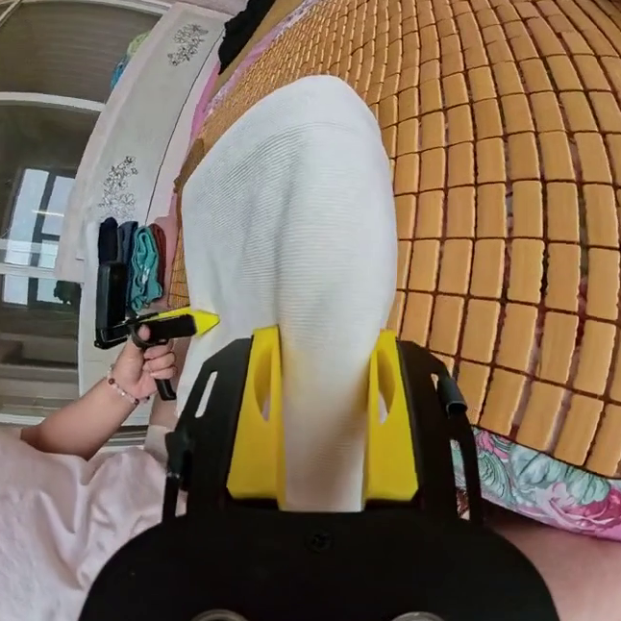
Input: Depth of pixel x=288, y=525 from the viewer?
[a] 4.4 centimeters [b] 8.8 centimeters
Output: [a]
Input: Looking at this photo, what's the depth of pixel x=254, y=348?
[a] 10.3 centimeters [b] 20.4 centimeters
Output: [a]
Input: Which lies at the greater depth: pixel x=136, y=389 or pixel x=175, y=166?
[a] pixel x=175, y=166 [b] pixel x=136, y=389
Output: [a]
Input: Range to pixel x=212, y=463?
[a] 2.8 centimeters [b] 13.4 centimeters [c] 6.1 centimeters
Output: [c]
